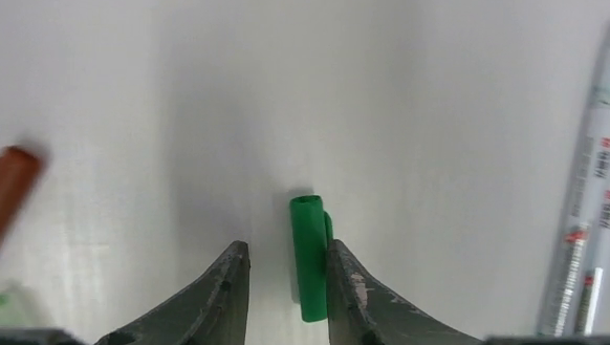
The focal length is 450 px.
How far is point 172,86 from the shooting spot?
13.5 cm

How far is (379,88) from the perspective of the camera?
0.497 ft

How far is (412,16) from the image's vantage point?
0.492 ft

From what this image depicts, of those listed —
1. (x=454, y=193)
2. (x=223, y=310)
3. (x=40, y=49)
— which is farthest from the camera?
(x=454, y=193)

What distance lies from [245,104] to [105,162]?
4.6 cm

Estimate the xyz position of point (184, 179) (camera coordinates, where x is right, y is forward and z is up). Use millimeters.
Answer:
(-37, 140, -2)

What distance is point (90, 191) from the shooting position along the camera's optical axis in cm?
13.4

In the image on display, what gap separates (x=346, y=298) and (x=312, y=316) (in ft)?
0.205

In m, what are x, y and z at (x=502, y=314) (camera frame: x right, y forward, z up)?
(0.079, 0.181, -0.057)

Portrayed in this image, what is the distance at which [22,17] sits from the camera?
122mm

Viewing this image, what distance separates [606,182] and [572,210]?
0.015m

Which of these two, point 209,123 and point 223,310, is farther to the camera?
point 209,123

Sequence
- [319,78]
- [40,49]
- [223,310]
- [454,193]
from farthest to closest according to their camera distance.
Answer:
[454,193], [319,78], [40,49], [223,310]

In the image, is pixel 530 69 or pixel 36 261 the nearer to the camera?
pixel 36 261

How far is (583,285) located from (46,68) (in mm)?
209

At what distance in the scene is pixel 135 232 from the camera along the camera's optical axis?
13.9 cm

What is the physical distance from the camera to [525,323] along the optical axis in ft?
0.608

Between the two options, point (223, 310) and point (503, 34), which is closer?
point (223, 310)

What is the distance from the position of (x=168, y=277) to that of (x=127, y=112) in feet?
0.175

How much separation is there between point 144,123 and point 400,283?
105 millimetres

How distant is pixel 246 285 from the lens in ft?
0.424

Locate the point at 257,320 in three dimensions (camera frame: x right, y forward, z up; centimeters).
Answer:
(-1.7, 15.5, -5.1)

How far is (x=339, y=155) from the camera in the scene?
15.2 centimetres
